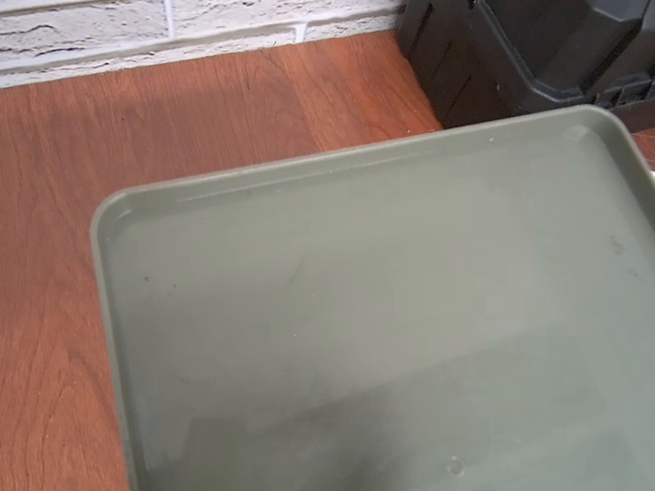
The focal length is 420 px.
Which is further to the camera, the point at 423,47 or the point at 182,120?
the point at 423,47

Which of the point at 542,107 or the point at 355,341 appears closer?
the point at 355,341

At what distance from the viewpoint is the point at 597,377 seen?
0.144 metres

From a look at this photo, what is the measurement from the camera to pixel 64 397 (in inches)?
11.03

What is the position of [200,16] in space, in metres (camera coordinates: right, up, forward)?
(-0.126, 0.206, 0.410)

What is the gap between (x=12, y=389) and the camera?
0.274m

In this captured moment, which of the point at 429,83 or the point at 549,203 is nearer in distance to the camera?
the point at 549,203

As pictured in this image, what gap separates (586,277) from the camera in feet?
0.523

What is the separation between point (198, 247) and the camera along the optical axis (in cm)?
13.5

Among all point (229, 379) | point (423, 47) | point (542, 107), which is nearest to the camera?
point (229, 379)

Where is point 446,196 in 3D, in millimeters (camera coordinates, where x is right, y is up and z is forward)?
(43, 16, 163)

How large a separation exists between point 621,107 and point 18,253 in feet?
1.663

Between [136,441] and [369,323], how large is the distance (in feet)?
0.258

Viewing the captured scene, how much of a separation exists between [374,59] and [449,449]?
0.435 m

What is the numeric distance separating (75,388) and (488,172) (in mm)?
301

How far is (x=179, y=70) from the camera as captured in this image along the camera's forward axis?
0.425 meters

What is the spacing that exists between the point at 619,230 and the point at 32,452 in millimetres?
358

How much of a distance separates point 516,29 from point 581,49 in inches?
1.96

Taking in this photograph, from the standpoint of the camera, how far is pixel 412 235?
0.505 ft

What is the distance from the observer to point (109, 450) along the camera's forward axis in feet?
0.898

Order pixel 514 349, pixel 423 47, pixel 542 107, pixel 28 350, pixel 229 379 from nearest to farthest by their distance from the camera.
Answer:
pixel 229 379
pixel 514 349
pixel 28 350
pixel 542 107
pixel 423 47

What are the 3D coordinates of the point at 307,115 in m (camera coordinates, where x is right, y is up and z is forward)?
(-0.023, 0.122, 0.436)

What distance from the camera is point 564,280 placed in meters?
0.158
